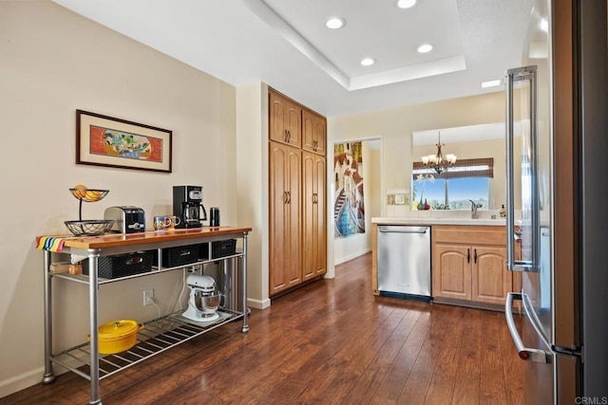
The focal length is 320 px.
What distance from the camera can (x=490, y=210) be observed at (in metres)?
3.79

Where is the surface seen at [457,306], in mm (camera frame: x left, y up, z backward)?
(-1599, -1089, -3365)

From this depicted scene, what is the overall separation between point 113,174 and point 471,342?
9.88 ft

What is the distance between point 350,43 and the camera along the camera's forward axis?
2.90 meters

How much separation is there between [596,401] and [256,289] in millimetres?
2873

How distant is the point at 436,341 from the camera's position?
2.51m

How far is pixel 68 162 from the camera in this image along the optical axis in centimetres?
215

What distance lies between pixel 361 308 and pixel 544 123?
2707 millimetres

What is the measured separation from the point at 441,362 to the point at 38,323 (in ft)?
8.51

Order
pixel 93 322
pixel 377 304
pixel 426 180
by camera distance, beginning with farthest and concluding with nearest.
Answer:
pixel 426 180, pixel 377 304, pixel 93 322

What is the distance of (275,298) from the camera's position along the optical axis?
12.0 feet

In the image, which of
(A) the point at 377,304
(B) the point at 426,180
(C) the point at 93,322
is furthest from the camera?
(B) the point at 426,180

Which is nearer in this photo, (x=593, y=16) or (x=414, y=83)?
(x=593, y=16)

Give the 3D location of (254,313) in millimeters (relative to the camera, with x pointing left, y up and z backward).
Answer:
(494, -1100, -3195)

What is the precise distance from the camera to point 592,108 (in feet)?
2.57

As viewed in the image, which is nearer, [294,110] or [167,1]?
[167,1]

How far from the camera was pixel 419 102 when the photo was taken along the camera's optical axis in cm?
412

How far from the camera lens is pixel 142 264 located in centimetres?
200

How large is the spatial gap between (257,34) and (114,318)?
2.38m

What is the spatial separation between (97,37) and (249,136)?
59.6 inches

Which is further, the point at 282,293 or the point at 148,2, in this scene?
the point at 282,293

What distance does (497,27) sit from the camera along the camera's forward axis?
7.83ft

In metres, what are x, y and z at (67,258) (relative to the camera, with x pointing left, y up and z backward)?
(1.57, -0.37, -2.15)
